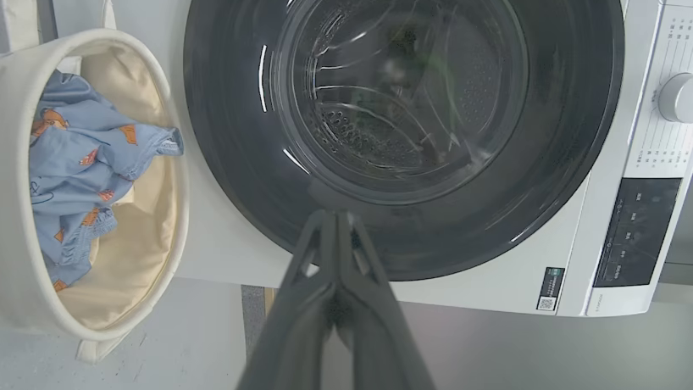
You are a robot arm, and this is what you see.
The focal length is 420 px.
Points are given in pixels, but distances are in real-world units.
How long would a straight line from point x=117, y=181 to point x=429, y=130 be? 35.2 centimeters
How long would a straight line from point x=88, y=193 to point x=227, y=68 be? 20.5 centimeters
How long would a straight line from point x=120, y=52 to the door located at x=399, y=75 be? 31.4 centimeters
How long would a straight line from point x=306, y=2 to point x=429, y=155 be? 24.0 centimeters
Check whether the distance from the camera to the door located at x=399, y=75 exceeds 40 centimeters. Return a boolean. true
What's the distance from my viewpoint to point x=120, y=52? 41.3 centimeters
